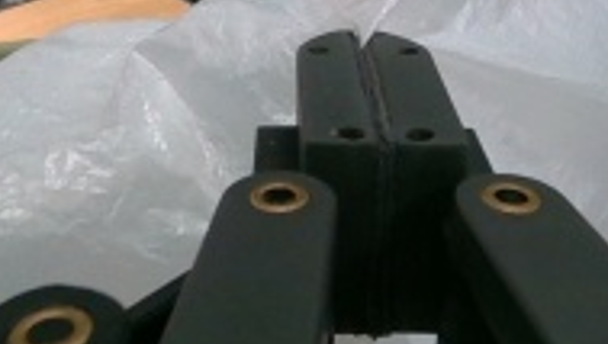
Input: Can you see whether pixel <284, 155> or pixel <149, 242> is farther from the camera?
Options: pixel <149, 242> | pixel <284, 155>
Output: pixel <149, 242>
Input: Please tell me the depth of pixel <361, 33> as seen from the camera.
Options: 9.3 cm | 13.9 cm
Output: 13.9 cm
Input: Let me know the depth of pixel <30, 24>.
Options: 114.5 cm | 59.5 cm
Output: 59.5 cm
